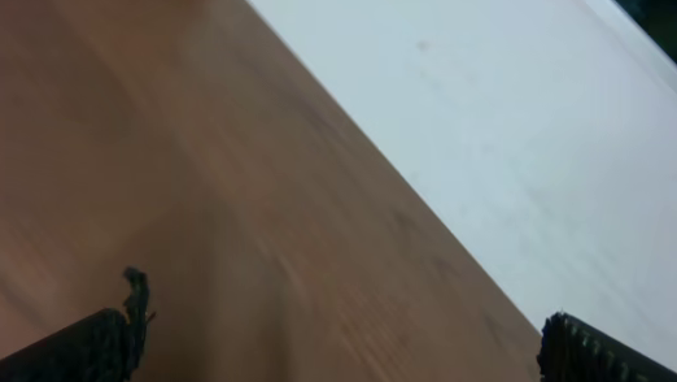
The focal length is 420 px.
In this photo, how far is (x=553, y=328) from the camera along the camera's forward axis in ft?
0.300

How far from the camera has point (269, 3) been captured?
2.347ft

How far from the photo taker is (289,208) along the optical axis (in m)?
0.478

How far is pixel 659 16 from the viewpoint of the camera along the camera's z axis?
23.23 inches

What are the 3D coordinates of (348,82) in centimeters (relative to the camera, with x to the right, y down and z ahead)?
(1.6, -18.0, 70.0)

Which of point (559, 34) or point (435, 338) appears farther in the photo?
point (559, 34)

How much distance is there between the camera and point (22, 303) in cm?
26.2

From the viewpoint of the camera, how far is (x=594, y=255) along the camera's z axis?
0.623 m

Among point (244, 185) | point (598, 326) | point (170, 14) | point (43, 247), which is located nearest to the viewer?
point (43, 247)

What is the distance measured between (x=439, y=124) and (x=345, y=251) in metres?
0.282

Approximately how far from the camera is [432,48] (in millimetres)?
627

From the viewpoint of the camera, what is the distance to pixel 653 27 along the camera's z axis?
59.6cm

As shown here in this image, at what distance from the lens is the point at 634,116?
0.548 metres

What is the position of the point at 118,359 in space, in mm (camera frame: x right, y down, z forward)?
(-49, 37, 93)

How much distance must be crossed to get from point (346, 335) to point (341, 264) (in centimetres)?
8.4

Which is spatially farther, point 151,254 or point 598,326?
point 598,326

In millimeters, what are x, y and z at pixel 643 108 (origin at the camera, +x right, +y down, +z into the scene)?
(398, -108, 541)

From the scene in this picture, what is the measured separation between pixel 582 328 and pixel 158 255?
1.059 feet

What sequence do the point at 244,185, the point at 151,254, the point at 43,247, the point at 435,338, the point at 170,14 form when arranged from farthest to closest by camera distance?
the point at 170,14 → the point at 435,338 → the point at 244,185 → the point at 151,254 → the point at 43,247

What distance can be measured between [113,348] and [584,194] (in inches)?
25.66

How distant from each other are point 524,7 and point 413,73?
0.176m

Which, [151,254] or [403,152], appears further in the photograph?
[403,152]

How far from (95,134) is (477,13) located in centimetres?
50.7
